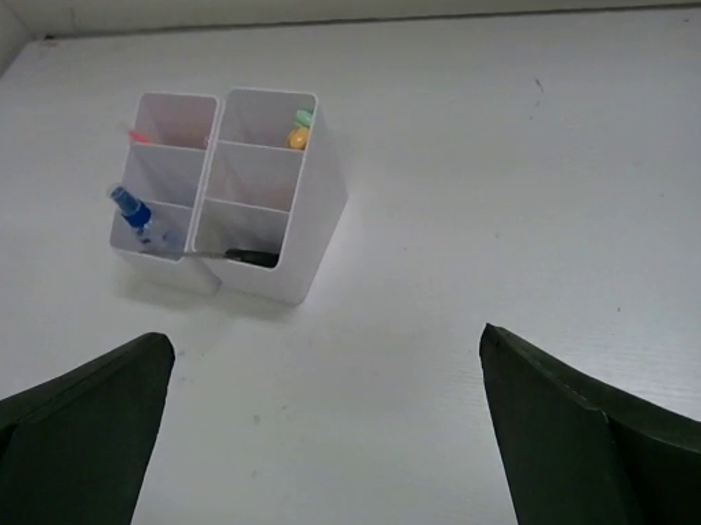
Prompt: Please tell me the depth of the point at (48,6) as seen from the camera. Report lengths in cm. Round it. Answer in a sentence.
Response: Looking through the camera, the point at (48,6) is about 86 cm away.

Prompt: Order the point at (252,275) and the point at (10,96) by distance to the camera: which is closest? Answer in a sentence.
Response: Of the point at (252,275) and the point at (10,96), the shallower in depth is the point at (252,275).

Prompt: what is distance between the point at (483,181) and the point at (10,96)
Report lengths in cm. Round it. Answer in a sentence.
Response: From the point at (483,181) to the point at (10,96) it is 74 cm.

Prompt: What distance separates the point at (401,315) from the camera, in cm? Round it. Answer in a sentence.
Response: Relative to the camera, the point at (401,315) sits at a depth of 49 cm.

Prompt: What's the distance from my viewpoint to the point at (641,142), in cm? Round it. Answer in a sentence.
Response: Measured from the camera, the point at (641,142) is 53 cm away.

Prompt: Find the distance between the point at (483,181) and the camera. Report lengths in cm. Round it. Answer in a sentence.
Response: Measured from the camera, the point at (483,181) is 55 cm away.

Prompt: From where this photo was taken, how far away is the point at (136,209), in cm? Round it. Answer in a sentence.
Response: Relative to the camera, the point at (136,209) sits at a depth of 48 cm.

Prompt: Between the point at (48,6) and the point at (252,275), how far is it, in cm? Round it. Answer in a sentence.
Response: In the real scene, the point at (252,275) and the point at (48,6) are separated by 69 cm, point to point.

